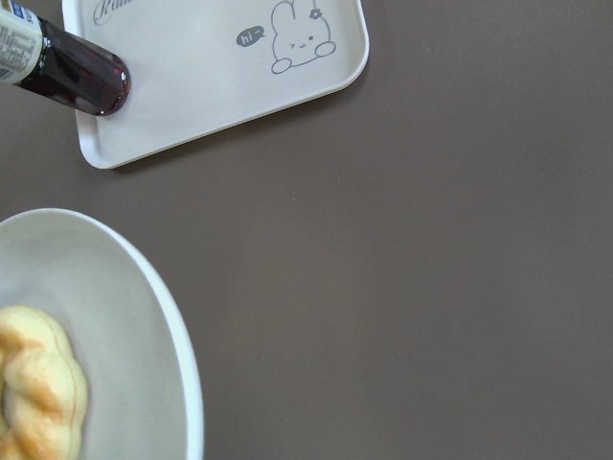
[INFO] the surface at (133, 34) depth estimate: 17.7 inches
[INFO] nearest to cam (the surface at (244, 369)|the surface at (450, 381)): the surface at (450, 381)
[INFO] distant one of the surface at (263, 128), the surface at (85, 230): the surface at (263, 128)
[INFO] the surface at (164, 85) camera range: 17.0 inches
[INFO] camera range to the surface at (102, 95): 17.1 inches
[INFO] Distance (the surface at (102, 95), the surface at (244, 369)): 11.7 inches
